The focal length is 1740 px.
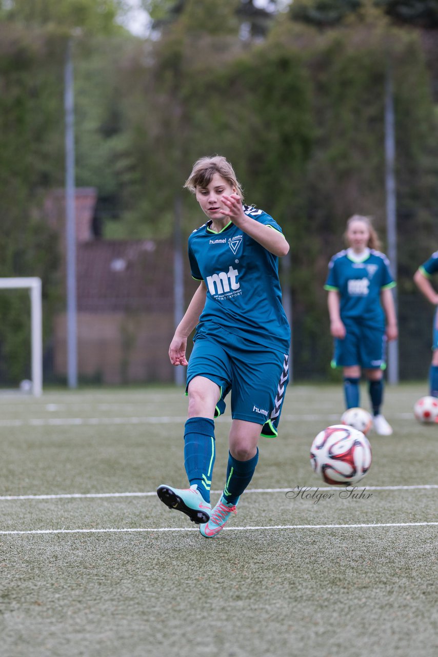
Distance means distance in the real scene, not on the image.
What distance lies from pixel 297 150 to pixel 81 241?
200 inches

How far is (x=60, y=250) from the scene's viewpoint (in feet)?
121

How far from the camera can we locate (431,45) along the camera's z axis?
125 feet

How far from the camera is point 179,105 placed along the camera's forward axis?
37500mm

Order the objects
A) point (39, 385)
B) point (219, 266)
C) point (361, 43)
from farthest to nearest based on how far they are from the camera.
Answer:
point (361, 43) > point (39, 385) > point (219, 266)

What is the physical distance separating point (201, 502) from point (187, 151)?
30.4 metres

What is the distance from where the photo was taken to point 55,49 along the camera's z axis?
37.1 metres

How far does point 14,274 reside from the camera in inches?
1442

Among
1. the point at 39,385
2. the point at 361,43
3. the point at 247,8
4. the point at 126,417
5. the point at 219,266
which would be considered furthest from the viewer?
the point at 247,8

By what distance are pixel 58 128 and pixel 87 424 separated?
18073 millimetres

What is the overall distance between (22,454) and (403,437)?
149 inches

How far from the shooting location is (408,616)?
5.57 m

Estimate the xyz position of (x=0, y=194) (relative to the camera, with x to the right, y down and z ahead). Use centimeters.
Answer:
(-462, -284, 3684)

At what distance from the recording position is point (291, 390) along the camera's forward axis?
32094 millimetres

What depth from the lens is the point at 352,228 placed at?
1641 cm

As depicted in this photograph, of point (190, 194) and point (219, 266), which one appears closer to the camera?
point (219, 266)

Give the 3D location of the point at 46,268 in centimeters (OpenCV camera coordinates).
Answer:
(-366, -128, 3691)

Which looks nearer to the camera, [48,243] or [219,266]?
[219,266]

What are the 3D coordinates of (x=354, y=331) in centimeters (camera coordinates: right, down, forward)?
(131, 3, 1680)

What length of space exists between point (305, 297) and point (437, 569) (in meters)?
30.2

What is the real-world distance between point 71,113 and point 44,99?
2.18 feet

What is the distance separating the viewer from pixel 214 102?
37.6 meters
